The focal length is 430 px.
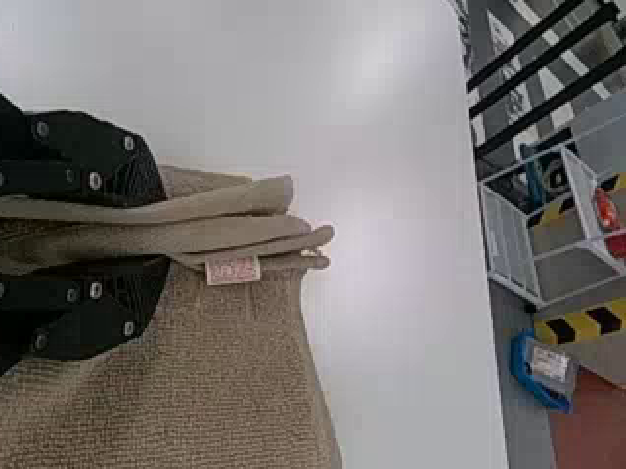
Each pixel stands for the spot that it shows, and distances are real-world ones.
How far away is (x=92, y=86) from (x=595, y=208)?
2.016 metres

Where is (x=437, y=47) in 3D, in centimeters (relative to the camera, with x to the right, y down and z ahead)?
(18.3, -27.6, 62.4)

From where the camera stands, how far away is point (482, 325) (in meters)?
0.395

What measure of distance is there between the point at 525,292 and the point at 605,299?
1.041 feet

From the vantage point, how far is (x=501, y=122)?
2.816 m

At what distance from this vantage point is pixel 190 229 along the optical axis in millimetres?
216

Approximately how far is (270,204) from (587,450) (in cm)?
227.1

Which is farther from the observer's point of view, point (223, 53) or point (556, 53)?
point (556, 53)

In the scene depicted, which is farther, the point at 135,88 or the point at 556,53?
the point at 556,53

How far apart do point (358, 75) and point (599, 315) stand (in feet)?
6.256

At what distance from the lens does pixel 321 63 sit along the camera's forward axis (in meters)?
0.426

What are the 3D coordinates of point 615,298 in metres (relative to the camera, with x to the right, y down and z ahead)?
(1.302, 0.275, 1.816)

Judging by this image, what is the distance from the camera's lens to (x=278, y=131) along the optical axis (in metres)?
0.346

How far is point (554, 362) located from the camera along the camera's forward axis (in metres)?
1.772

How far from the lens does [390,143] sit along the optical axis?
0.436 meters

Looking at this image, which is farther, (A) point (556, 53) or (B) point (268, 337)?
(A) point (556, 53)

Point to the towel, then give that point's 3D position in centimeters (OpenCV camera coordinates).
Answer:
(204, 362), at (-5.4, 6.4, 21.1)

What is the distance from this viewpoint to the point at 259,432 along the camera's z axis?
0.210 m
